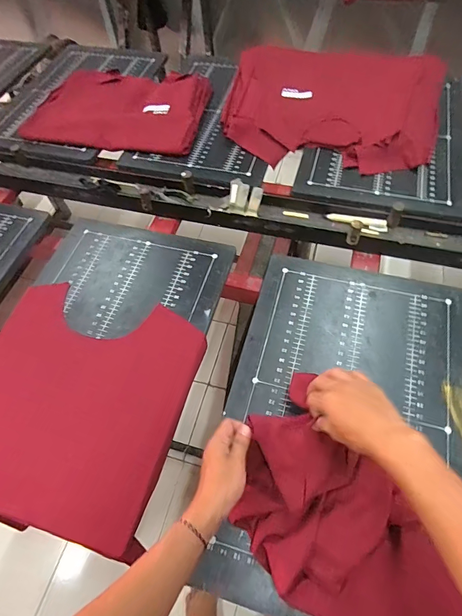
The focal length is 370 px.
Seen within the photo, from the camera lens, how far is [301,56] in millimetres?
1157

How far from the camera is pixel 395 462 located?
0.39 meters

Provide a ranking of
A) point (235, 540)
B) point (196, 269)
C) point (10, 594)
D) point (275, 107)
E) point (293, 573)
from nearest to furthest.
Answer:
point (293, 573) < point (235, 540) < point (196, 269) < point (275, 107) < point (10, 594)

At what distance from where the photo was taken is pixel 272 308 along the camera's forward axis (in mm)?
738

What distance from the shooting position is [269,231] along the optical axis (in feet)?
2.76

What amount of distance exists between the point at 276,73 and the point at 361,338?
86.5cm

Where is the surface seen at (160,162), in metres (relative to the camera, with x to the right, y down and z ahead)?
(-0.190, -0.395, 1.000)

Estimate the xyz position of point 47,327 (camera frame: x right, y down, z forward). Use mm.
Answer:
(-387, 41, 781)

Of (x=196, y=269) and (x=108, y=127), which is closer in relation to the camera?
(x=196, y=269)

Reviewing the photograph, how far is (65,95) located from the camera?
121.6 centimetres

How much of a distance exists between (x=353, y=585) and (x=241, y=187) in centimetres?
75.8

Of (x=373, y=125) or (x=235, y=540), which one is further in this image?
(x=373, y=125)

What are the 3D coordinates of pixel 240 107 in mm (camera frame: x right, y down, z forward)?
(28, -568, 1046)

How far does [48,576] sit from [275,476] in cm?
127.1

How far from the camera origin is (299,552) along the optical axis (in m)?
0.49

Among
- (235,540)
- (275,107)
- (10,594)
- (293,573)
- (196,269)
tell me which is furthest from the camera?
(10,594)

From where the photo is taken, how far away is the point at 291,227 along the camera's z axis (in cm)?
83.0

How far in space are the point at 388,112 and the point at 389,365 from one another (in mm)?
710

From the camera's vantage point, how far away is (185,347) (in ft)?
2.41

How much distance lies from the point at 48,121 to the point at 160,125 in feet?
1.19

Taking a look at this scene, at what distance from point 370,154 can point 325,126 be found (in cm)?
15.9

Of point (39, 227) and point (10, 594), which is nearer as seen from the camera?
point (39, 227)

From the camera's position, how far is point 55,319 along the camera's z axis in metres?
0.79
